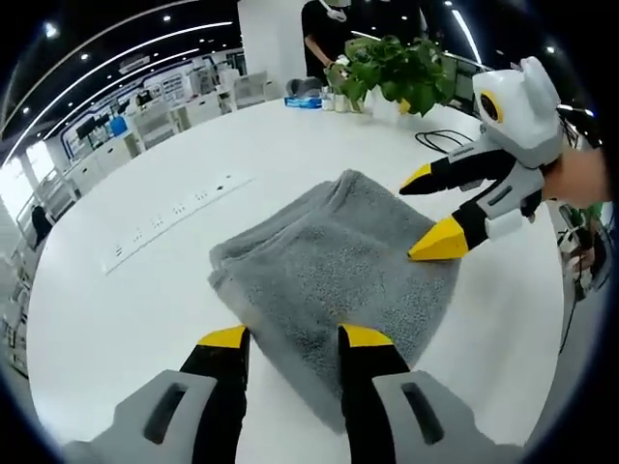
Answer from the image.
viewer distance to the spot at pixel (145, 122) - 59.3 inches
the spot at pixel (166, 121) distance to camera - 65.3 inches
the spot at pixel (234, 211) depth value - 10.4 inches
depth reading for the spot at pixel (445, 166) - 6.3 inches
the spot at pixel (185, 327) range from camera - 6.2 inches
